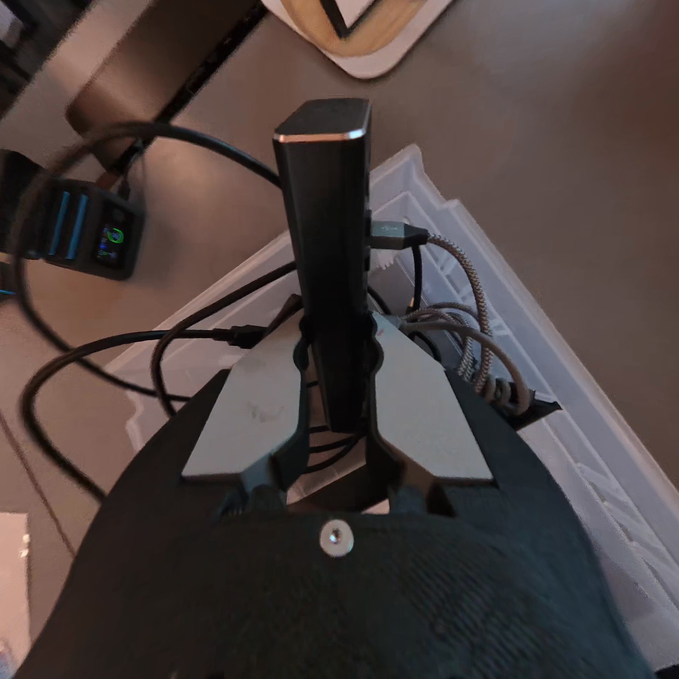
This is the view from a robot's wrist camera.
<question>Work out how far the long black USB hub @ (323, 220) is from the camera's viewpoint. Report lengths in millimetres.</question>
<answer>86</answer>
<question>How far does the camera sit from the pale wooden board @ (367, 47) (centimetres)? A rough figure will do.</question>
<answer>17</answer>
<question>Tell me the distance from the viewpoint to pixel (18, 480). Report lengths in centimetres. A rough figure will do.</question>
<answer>31</answer>
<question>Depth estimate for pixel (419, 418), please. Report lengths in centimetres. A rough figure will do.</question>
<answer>8</answer>
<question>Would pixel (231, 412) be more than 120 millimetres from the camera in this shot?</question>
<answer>no</answer>
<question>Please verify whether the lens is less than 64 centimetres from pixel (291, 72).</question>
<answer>yes</answer>
